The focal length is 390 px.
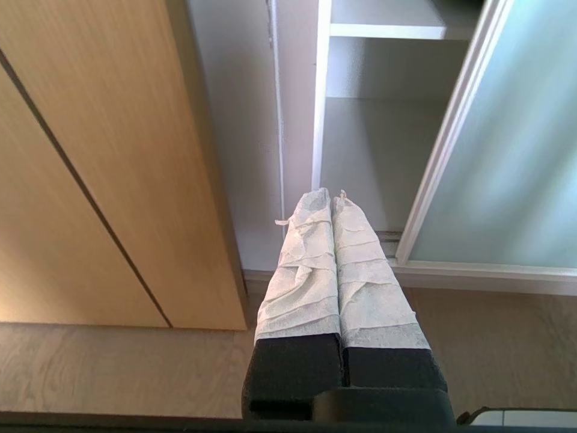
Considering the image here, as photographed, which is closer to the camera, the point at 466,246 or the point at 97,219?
the point at 97,219

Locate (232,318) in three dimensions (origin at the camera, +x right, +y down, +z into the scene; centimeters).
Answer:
(-10.3, 18.9, 72.3)

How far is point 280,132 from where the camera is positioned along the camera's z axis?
0.53 metres

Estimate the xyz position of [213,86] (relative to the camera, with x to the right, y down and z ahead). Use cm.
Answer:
(-8.9, -15.4, 46.3)

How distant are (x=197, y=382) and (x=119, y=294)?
9.07 inches

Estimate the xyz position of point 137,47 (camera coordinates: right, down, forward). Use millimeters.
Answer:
(-120, -135, 311)

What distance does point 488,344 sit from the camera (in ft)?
2.52

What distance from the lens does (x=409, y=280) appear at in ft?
2.75

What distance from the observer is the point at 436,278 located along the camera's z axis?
2.746 feet

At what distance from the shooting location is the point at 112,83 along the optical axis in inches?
13.30

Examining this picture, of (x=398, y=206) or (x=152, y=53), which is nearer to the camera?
(x=152, y=53)

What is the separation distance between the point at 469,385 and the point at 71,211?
73.1 cm

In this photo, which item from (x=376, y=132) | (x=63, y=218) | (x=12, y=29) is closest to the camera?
(x=12, y=29)

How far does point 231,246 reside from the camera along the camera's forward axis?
575 mm

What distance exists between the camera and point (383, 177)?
36.98 inches

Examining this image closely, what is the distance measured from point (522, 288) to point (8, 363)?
1068 millimetres

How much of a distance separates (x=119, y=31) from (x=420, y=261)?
27.91 inches

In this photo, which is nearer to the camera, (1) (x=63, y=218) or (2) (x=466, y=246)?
(1) (x=63, y=218)

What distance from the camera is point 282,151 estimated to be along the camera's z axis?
56.3 cm

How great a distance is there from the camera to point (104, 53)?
31.6 cm

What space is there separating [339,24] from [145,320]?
597 millimetres

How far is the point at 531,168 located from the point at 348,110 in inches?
22.23

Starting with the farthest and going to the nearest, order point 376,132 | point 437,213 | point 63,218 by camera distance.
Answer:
point 376,132 → point 437,213 → point 63,218
